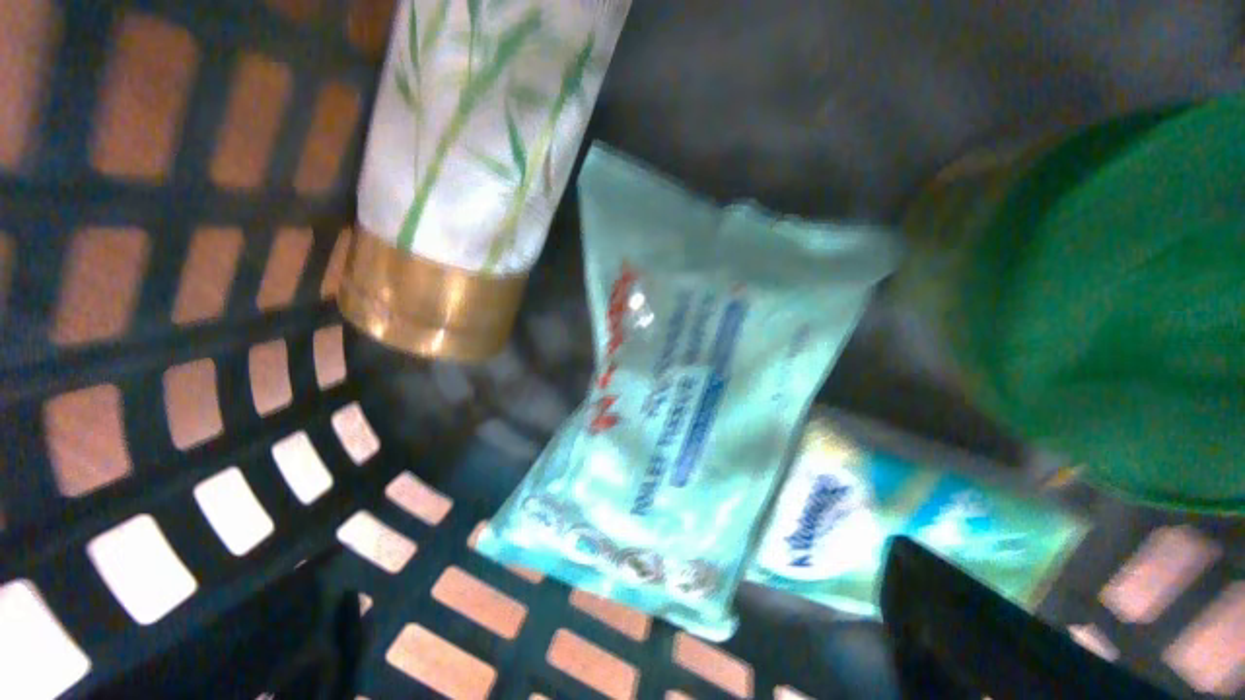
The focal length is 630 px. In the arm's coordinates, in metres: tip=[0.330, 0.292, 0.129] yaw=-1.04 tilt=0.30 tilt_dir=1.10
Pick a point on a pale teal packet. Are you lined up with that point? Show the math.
Pale teal packet: pixel (681, 440)
Spot straight below the gripper: (666, 432)
Gap right in the image ≈ 0.003 m
Gap up in the image ≈ -0.002 m
Image right, in the arm's axes = (cos(yaw), sin(yaw)) = (cos(-1.04), sin(-1.04)) = (0.506, -0.862)
Image up, in the arm's axes = (-sin(yaw), cos(yaw)) = (0.862, 0.506)
Move = gap right * image right + gap up * image up = 0.003 * (0.506, -0.862) + (-0.002) * (0.862, 0.506) = (0.000, -0.004) m
Target = tip + move = (0.330, 0.292) + (0.000, -0.004) = (0.330, 0.288) m
Distance to move = sqrt(0.000^2 + (-0.004)^2) = 0.004 m
Lined up (within 0.02 m)? 0.004 < 0.02, so yes
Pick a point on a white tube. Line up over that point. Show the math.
White tube: pixel (477, 158)
Spot straight below the gripper: (666, 432)
Gap right in the image ≈ -0.044 m
Gap up in the image ≈ 0.066 m
Image right, in the arm's axes = (cos(yaw), sin(yaw)) = (cos(-1.04), sin(-1.04)) = (0.506, -0.862)
Image up, in the arm's axes = (-sin(yaw), cos(yaw)) = (0.862, 0.506)
Move = gap right * image right + gap up * image up = -0.044 * (0.506, -0.862) + 0.066 * (0.862, 0.506) = (0.035, 0.071) m
Target = tip + move = (0.330, 0.292) + (0.035, 0.071) = (0.365, 0.363) m
Distance to move = sqrt(0.035^2 + 0.071^2) = 0.079 m
Already lined up (within 0.02 m)? 0.079 >= 0.02, so no
